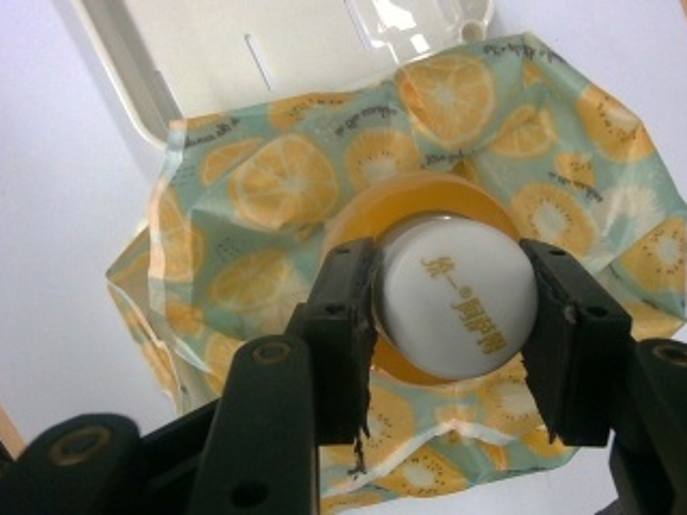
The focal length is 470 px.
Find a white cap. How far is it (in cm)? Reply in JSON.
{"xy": [458, 295], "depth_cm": 9.3}
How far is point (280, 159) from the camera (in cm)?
19.9
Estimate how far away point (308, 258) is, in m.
0.276
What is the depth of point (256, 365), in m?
0.069
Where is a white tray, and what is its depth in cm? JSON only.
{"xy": [200, 56], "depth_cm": 26.6}
